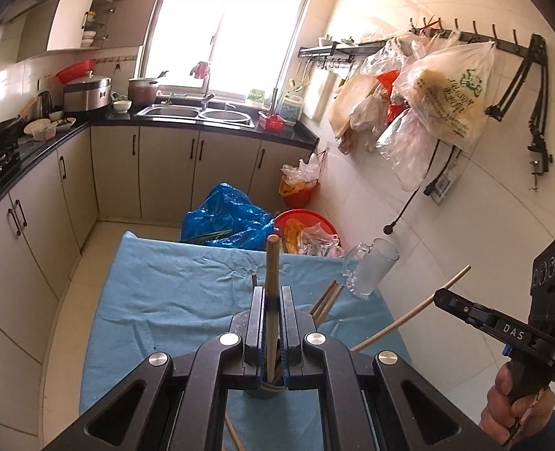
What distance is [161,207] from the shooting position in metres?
1.434

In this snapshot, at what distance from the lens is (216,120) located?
1283 mm

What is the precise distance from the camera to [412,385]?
0.162 ft

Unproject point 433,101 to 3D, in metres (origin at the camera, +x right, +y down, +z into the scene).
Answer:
(0.370, -0.296, 0.396)

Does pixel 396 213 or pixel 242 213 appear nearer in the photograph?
pixel 396 213

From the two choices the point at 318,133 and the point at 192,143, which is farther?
the point at 318,133

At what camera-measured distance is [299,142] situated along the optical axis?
135.5 cm

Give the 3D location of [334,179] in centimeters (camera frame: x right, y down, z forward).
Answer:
(29.3, -24.1, 115.7)

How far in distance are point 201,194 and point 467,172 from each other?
1.410 m

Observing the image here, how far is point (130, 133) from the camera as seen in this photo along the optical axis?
1.071 metres

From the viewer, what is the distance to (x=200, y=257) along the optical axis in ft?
1.724

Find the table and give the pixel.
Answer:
(169, 294)

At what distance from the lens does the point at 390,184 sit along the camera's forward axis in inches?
30.54

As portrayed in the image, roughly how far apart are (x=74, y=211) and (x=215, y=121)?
40.15 inches

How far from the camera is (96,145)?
1.033m

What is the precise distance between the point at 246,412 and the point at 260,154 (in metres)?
1.302

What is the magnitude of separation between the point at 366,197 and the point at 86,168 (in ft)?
5.141
